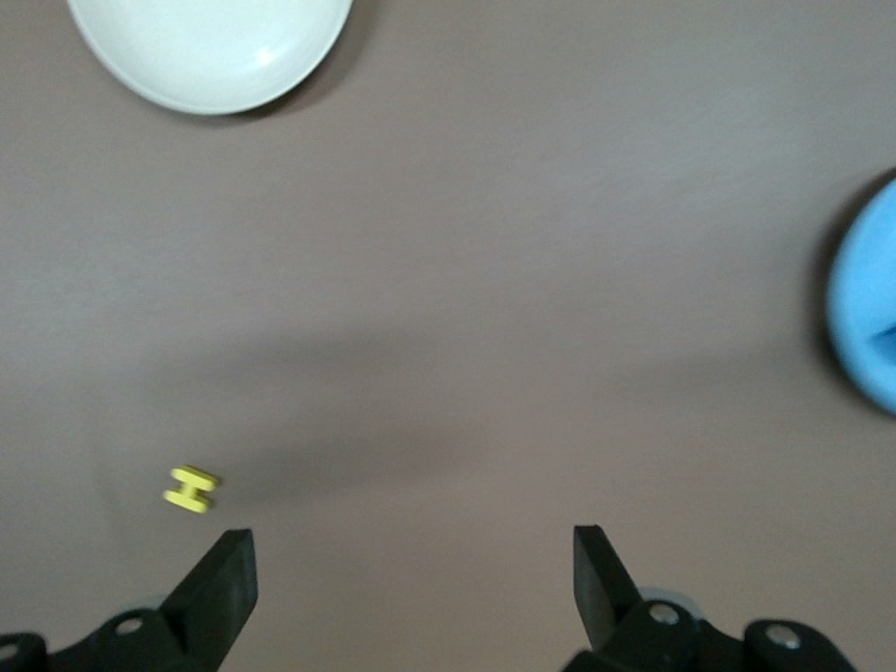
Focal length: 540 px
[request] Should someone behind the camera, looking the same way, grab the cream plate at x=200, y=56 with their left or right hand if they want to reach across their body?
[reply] right
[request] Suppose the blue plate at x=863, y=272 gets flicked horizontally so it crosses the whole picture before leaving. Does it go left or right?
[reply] left
